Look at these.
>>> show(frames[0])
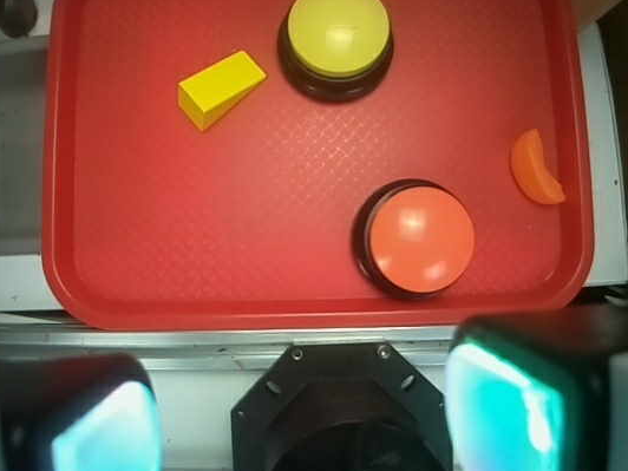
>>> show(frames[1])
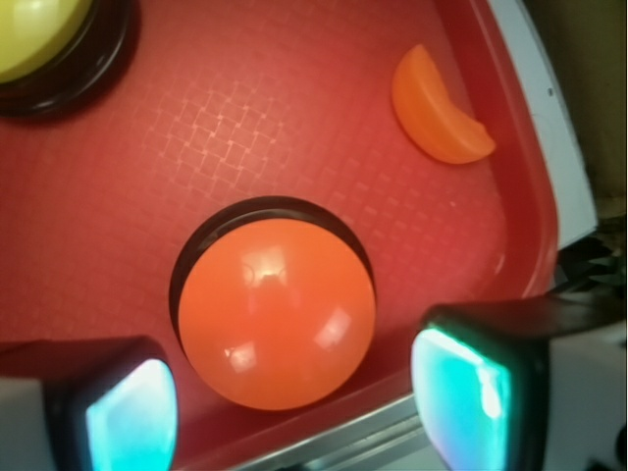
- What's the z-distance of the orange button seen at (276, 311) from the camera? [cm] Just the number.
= 10.8
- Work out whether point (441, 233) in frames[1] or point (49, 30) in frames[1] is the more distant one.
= point (441, 233) in frames[1]
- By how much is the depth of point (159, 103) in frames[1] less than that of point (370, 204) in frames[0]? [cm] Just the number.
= 14.4
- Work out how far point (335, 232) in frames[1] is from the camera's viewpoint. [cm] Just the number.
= 11.7
